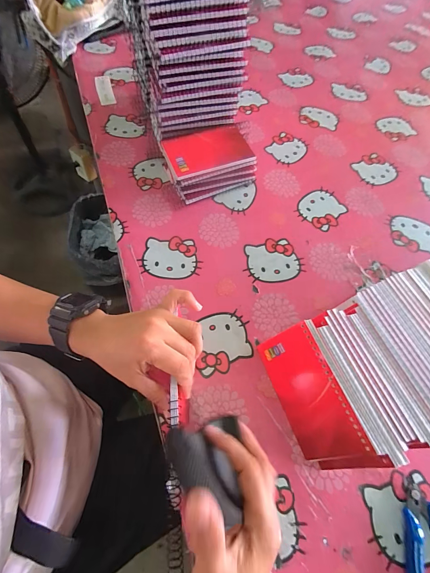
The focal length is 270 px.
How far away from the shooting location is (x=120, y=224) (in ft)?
1.371

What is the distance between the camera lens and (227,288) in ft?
1.271

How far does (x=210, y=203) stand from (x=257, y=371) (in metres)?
0.276

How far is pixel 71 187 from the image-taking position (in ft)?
4.812

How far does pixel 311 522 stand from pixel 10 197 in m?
1.922

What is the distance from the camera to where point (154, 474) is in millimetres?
361

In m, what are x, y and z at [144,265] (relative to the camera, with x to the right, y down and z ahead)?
(-0.106, -0.030, 0.390)

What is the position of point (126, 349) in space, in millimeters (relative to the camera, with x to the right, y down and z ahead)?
(-79, 55, 230)

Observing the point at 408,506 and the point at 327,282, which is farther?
the point at 327,282

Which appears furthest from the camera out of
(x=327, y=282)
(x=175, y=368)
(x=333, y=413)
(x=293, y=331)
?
(x=327, y=282)

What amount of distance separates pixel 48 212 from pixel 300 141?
1485 millimetres

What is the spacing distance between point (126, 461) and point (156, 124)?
517 millimetres

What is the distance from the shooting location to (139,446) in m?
0.385

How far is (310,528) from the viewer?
0.908 ft

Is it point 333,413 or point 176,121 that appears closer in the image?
point 333,413

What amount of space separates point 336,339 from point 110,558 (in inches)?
14.80

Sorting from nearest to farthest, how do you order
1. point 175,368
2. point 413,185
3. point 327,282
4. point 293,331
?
point 175,368
point 293,331
point 327,282
point 413,185

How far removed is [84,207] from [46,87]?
0.654 metres

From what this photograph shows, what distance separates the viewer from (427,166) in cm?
55.9

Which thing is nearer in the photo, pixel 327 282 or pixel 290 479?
pixel 290 479

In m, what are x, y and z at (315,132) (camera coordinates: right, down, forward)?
(0.198, -0.308, 0.566)

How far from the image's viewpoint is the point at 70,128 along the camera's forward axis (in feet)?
3.218

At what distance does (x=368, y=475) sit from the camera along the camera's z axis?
0.302 m
